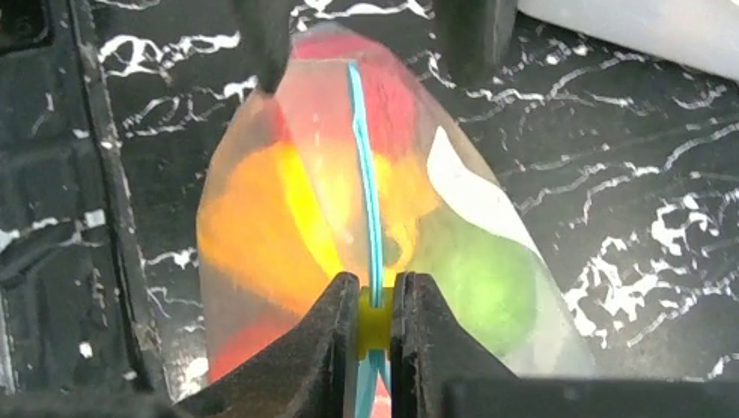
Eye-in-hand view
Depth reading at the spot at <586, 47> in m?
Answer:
0.433m
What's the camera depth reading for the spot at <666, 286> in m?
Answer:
0.399m
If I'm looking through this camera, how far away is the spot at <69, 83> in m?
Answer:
0.412m
